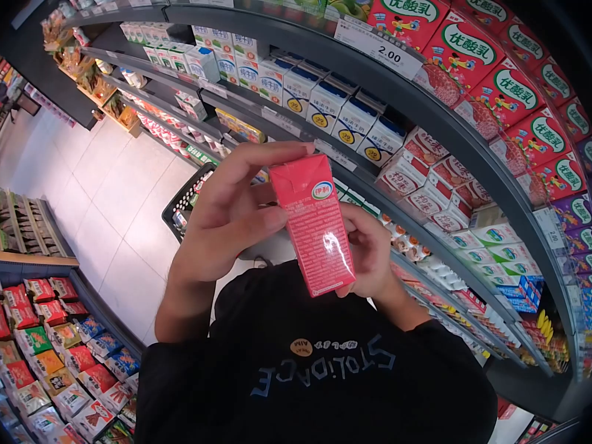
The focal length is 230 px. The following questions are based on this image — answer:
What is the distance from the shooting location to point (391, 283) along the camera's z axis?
25.6 cm

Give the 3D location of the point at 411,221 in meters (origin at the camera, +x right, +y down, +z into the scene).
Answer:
(0.265, -0.002, 0.475)

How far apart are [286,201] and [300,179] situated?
0.69 inches

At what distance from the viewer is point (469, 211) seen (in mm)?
358

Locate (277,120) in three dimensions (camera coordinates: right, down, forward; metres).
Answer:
(-0.039, -0.219, 0.452)

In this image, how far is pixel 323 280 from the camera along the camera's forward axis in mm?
172

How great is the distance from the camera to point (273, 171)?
0.475 ft

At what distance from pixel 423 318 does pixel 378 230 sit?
232mm

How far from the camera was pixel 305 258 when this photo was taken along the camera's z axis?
6.44 inches

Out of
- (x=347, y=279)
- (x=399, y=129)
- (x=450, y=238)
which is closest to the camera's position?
(x=347, y=279)

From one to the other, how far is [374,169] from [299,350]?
0.389m

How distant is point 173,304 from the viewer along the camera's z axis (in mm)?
225

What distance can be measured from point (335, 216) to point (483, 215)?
0.362 m

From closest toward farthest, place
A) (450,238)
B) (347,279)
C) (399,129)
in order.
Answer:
(347,279)
(399,129)
(450,238)

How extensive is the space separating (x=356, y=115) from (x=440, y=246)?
1.201 feet

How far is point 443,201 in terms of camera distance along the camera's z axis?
355mm

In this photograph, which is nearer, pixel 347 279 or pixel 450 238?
pixel 347 279

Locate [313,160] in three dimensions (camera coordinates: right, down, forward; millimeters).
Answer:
(12, -41, 145)

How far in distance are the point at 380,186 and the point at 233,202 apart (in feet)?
1.184

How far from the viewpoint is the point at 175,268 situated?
0.191 m

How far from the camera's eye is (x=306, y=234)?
0.519ft
